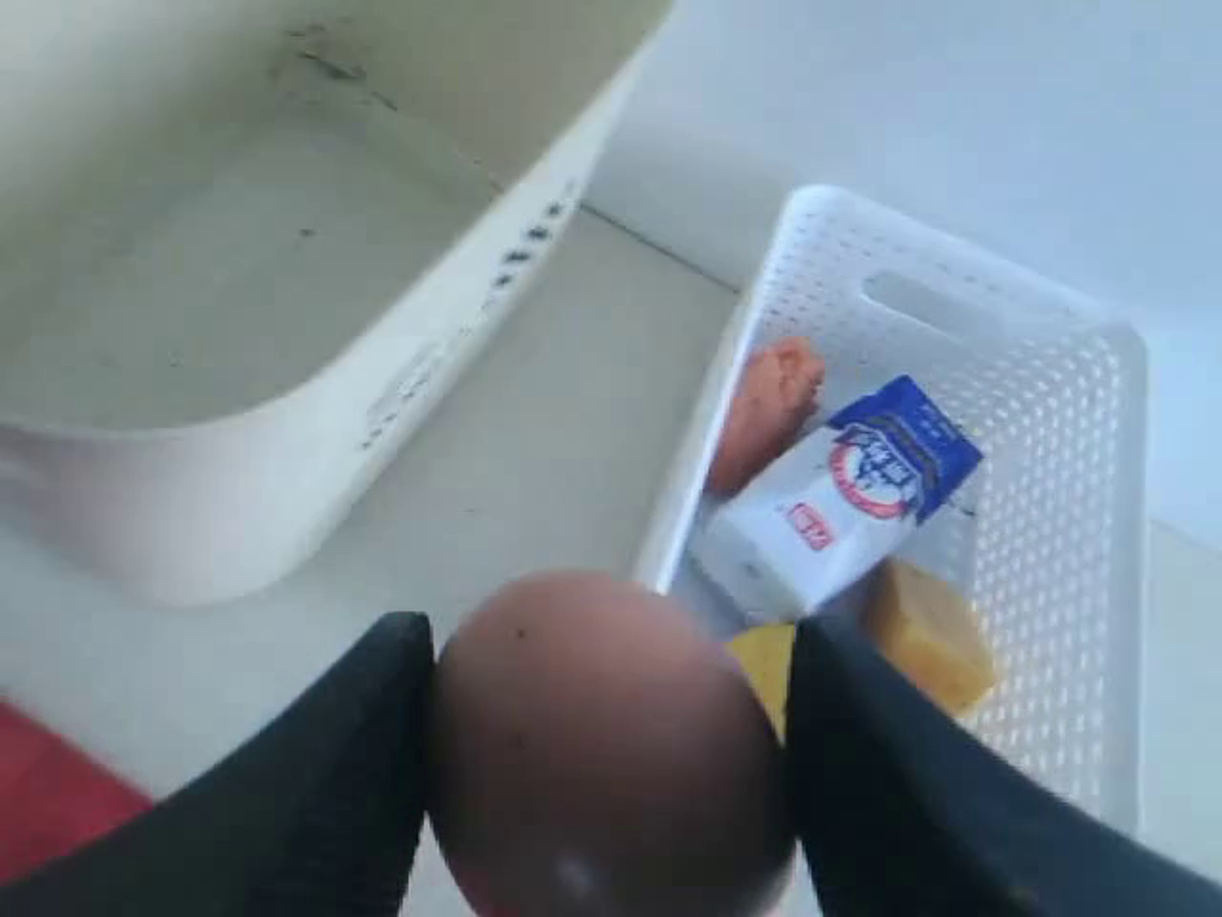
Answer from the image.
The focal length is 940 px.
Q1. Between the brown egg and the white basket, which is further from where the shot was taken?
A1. white basket

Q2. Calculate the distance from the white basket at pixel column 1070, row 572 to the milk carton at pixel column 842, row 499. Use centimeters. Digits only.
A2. 7.9

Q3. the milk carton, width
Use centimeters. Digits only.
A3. 5.0

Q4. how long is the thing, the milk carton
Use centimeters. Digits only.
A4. 10.8

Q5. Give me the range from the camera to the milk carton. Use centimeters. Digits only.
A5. 32.7

